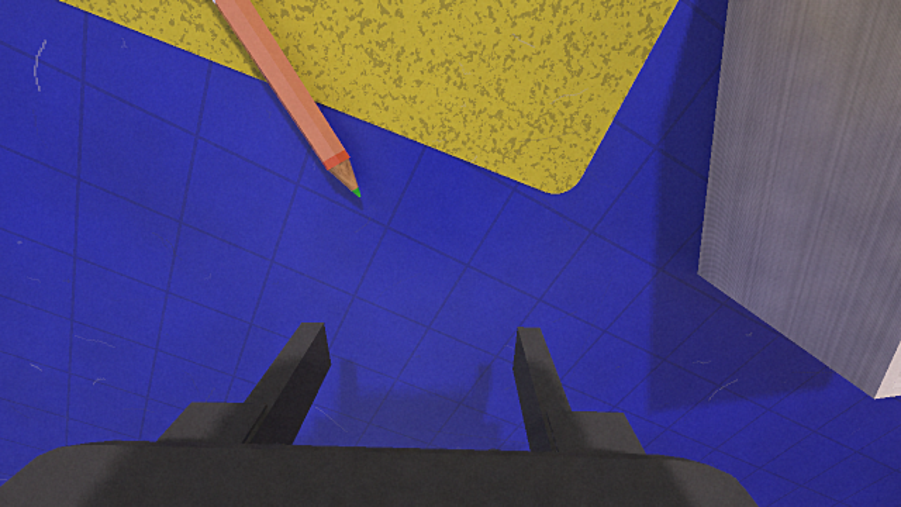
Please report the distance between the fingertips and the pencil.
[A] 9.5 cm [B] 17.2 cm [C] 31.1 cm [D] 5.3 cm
A
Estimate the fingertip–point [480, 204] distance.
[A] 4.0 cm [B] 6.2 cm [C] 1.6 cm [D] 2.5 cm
B
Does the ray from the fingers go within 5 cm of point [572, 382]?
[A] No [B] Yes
A
